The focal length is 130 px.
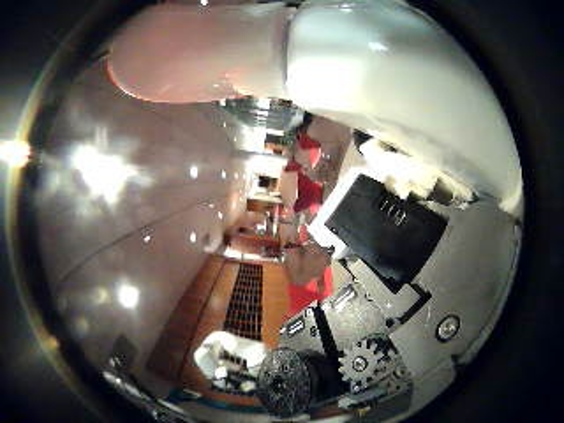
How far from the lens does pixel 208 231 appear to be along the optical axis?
3927 millimetres

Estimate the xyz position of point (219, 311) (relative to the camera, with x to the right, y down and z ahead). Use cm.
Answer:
(-145.4, 248.2, 250.8)

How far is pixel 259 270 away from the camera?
414.2 cm

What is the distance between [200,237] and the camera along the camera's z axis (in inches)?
135.52

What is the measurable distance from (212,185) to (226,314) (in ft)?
11.60

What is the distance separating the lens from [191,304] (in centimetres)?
242.0

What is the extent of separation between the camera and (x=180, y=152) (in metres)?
2.17

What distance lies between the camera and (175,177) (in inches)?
86.56

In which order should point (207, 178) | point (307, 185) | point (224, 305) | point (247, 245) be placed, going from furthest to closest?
1. point (247, 245)
2. point (207, 178)
3. point (224, 305)
4. point (307, 185)

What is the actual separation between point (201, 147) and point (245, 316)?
13.967 feet

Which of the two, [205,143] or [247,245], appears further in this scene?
[247,245]

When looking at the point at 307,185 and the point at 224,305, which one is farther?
the point at 224,305

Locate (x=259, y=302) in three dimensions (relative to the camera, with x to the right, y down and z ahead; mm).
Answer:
(-522, 2469, 3012)

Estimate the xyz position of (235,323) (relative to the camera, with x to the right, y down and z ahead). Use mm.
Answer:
(-1012, 2622, 2313)

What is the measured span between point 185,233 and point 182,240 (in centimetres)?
19.7

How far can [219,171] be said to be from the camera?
4.03m

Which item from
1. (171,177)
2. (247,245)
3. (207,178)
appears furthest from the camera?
(247,245)

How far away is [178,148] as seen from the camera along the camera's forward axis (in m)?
2.09

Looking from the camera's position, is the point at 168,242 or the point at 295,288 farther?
the point at 168,242

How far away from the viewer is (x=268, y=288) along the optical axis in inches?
137.60

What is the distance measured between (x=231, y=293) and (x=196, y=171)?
3302 mm

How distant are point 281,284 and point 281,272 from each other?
53.6cm

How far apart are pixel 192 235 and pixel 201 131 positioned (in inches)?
104.18
